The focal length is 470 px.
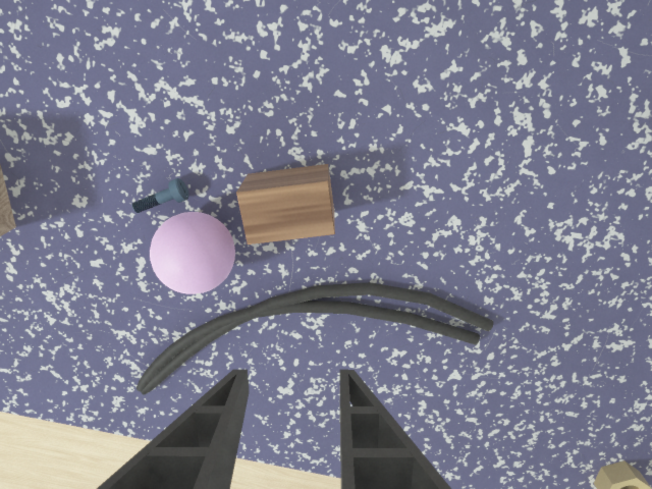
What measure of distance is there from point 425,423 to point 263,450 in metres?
0.105

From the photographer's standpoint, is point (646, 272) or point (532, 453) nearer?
point (646, 272)

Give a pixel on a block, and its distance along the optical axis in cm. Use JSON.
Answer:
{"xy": [286, 204], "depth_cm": 20.8}

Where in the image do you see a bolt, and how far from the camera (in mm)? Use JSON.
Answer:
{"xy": [163, 196], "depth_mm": 231}

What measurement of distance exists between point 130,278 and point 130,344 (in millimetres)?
44

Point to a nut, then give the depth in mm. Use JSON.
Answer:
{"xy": [620, 477], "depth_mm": 299}

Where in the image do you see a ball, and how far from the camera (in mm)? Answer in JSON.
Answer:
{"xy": [193, 253], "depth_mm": 211}

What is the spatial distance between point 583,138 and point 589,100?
1.7 cm

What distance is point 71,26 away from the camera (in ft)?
0.687

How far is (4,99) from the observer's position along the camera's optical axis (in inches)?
8.73

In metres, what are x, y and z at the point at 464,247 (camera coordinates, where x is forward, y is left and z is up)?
(0.250, -0.073, -0.001)

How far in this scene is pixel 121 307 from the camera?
26.5 cm

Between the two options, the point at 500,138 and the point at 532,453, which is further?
the point at 532,453

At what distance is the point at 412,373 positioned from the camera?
0.925 ft

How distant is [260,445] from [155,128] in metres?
0.205

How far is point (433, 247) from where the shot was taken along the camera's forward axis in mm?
250

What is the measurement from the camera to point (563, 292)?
0.853ft

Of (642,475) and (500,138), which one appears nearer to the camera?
(500,138)

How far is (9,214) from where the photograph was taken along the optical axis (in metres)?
0.242

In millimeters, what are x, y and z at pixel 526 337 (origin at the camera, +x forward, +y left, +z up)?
(271, -115, -53)

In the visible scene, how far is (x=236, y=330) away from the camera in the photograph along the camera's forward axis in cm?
27.1
